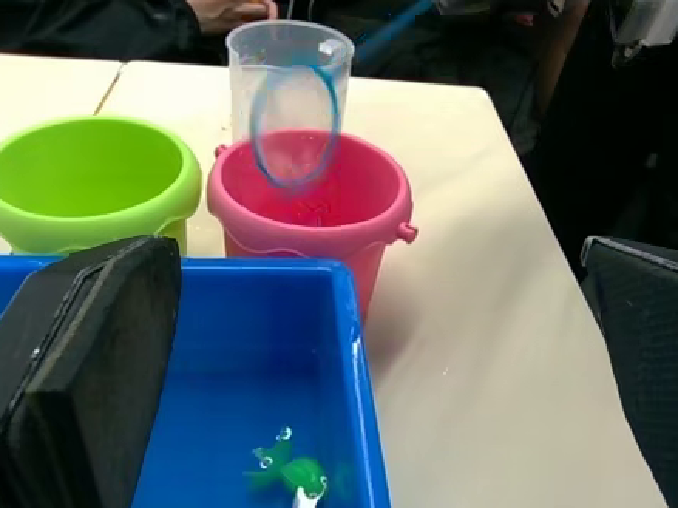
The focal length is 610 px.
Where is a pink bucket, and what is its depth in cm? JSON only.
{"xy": [322, 210], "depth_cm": 38.1}
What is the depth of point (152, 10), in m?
0.900
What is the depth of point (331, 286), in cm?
29.8
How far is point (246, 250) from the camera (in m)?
0.322
